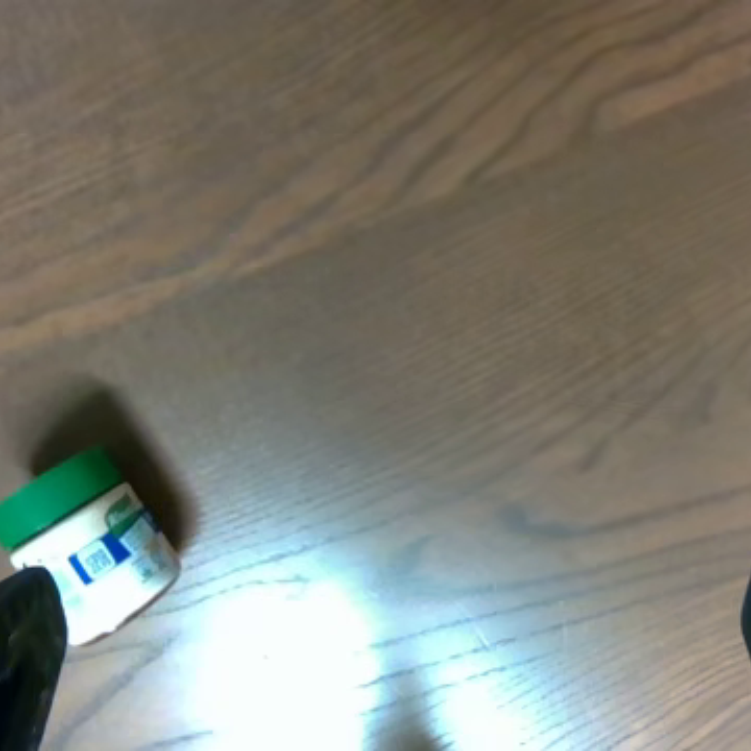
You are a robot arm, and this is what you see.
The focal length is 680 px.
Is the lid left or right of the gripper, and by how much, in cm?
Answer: The sideways correction needed to align the end effector with the lid is 16cm to the left.
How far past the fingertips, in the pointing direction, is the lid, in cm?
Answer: The remaining forward travel before the fingers are even with the lid is 21cm.
